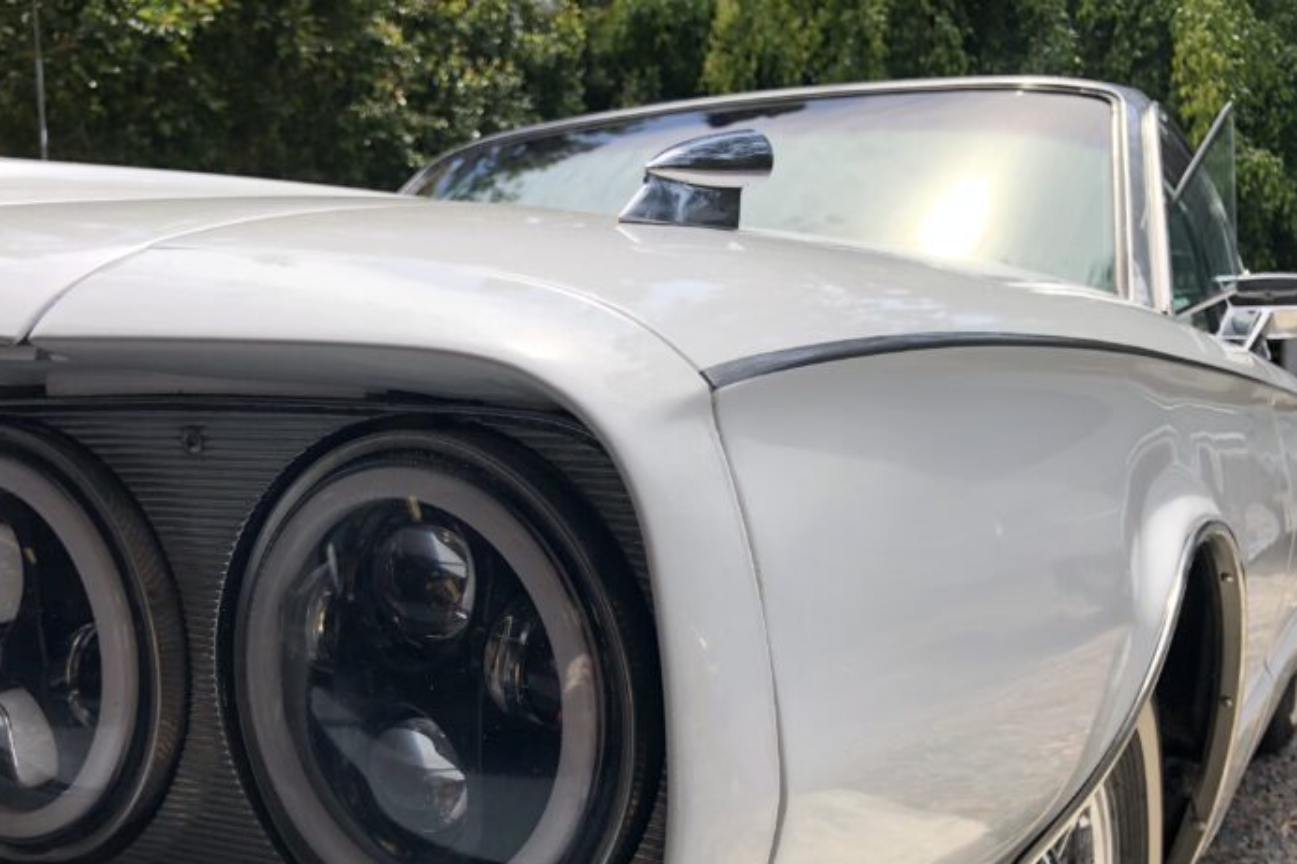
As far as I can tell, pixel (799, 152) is four hundred twenty-three centimetres from the camera.
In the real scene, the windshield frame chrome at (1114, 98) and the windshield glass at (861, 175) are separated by fifty centimetres, point to point.
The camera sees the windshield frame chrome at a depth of four hundred twenty centimetres.
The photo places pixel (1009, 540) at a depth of two hundred thirty-two centimetres.
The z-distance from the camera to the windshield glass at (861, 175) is four hundred eight centimetres.
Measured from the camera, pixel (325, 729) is two hundred eleven centimetres away.
